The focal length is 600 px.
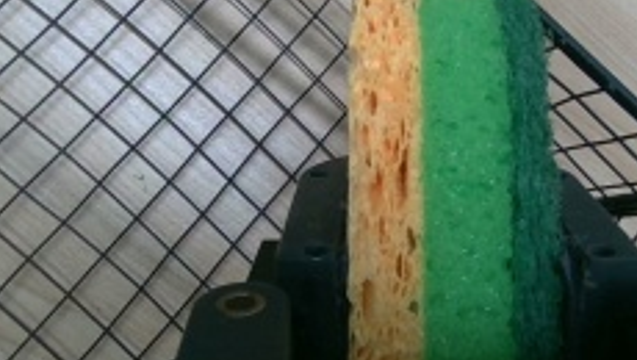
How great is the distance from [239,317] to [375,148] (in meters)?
0.026

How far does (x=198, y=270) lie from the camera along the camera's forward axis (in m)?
0.170

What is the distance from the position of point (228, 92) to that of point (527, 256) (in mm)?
122

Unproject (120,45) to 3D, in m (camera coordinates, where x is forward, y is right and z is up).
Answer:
(0.175, -0.055, 0.038)

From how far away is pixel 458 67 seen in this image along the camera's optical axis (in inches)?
3.01

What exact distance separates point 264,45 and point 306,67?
14 millimetres

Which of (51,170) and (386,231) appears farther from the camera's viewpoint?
(51,170)

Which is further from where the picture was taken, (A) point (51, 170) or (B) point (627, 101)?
(A) point (51, 170)

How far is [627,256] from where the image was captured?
0.237ft

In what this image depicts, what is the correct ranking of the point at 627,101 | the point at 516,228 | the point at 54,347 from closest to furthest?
1. the point at 516,228
2. the point at 627,101
3. the point at 54,347

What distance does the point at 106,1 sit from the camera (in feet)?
0.580

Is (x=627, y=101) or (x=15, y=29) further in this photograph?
(x=15, y=29)

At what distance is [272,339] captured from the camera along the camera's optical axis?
67mm

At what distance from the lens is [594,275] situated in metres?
0.071

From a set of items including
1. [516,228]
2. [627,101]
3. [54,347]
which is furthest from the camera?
[54,347]

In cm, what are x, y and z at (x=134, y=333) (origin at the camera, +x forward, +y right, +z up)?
(16.6, -4.8, -4.1)

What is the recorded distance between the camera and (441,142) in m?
0.074

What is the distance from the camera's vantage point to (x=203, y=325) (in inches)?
2.74

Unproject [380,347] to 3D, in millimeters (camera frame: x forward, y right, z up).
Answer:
(73, 8, -20)

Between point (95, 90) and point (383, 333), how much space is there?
12.9 centimetres

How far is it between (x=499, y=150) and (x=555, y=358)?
0.027 m

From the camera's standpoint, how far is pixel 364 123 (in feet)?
0.249
